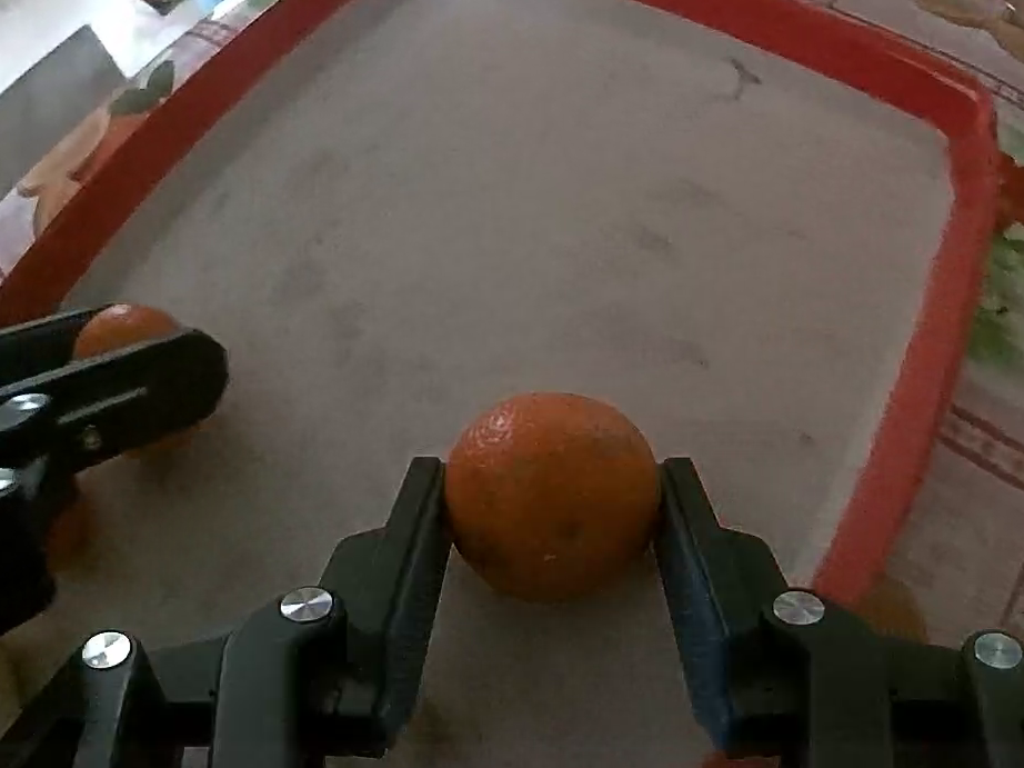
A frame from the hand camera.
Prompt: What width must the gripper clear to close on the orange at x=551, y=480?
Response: About 34 mm.

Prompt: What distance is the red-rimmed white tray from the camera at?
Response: About 178 mm.

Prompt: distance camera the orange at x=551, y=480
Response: About 101 mm.

